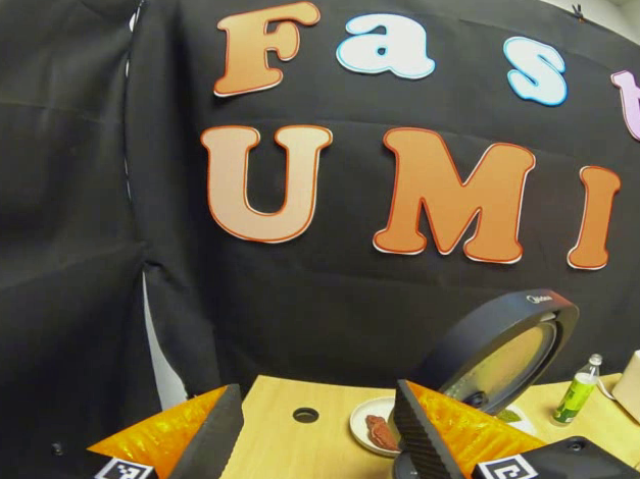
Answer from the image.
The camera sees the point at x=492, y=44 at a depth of 60.5 cm.
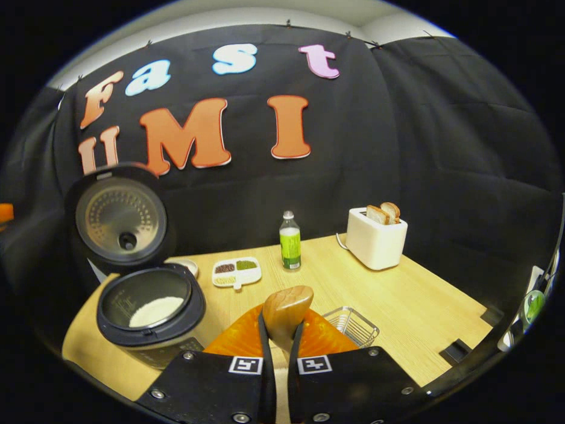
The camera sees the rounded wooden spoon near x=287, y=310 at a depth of 9.6 cm.
